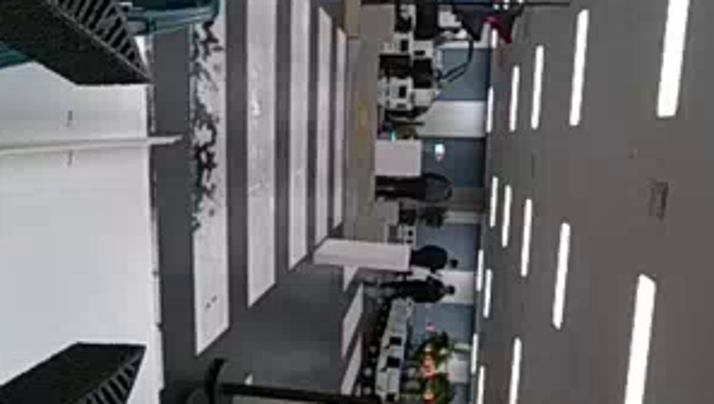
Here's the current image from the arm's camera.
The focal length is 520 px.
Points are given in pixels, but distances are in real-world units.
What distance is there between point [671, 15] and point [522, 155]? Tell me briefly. Best guess: 5.58 meters.
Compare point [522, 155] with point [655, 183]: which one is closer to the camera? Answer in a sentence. Point [655, 183] is the nearer one.
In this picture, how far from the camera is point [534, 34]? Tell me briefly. 8.70 meters from the camera.
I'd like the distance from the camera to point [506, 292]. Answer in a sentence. The depth is 9.88 meters.
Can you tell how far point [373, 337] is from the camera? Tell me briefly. 10.41 meters, roughly.
